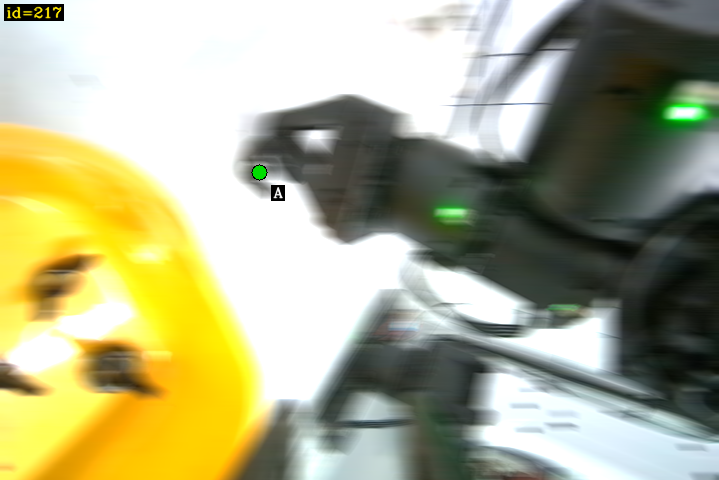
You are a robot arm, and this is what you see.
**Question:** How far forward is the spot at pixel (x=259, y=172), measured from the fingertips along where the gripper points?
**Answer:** 0.140 m

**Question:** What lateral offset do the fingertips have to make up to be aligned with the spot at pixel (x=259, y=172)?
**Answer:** Left by 0.053 m

